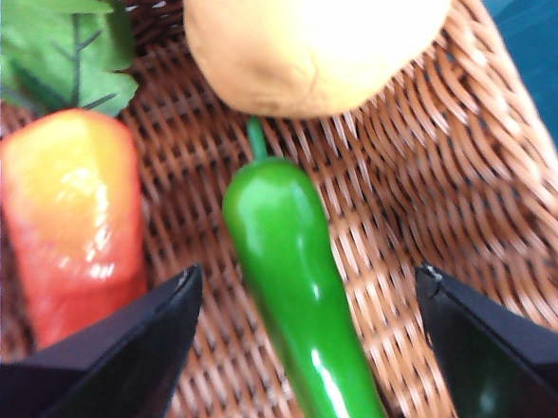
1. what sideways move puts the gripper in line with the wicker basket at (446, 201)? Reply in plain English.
The lateral move that lines the hand up with the wicker basket is 4.7 centimeters right.
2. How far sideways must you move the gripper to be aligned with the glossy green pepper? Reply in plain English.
Centering the tool tip on the glossy green pepper calls for a sideways translation of 0.6 centimeters left.
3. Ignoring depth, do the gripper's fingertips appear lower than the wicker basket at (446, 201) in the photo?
Yes.
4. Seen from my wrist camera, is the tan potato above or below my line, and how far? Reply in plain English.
In the wrist view, the vertical jog that puts the tool tip in line with the tan potato is 7.2 centimeters up.
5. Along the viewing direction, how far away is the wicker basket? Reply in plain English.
Seen from the camera, the wicker basket lies at a depth of 14.8 centimeters.
